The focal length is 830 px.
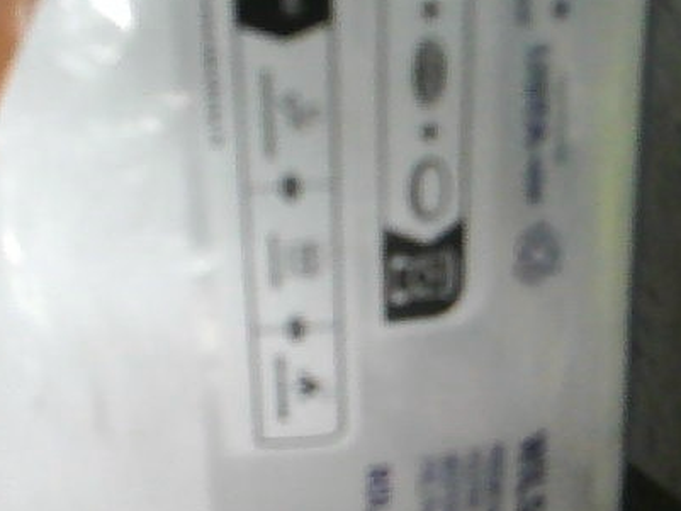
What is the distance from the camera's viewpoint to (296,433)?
0.216 feet

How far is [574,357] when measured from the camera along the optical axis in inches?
2.87

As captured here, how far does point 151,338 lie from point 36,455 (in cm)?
1.5

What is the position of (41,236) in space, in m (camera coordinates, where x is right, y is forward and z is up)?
(-0.024, 0.066, 0.002)

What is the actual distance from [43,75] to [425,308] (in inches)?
1.36

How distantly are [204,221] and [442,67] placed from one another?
22 mm

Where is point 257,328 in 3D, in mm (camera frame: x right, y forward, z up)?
(-7, 66, -6)

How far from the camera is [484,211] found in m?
0.069

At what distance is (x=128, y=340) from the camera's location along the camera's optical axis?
6.6 cm

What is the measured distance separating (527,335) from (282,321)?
21mm

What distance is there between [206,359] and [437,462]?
0.066ft

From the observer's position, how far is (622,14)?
0.232ft

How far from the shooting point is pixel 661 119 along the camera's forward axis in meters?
0.184

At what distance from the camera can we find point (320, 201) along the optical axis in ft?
0.213

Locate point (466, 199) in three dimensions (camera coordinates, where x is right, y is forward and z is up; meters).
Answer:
(0.010, 0.068, 0.004)

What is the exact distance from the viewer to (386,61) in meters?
0.064

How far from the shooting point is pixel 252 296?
6.5cm
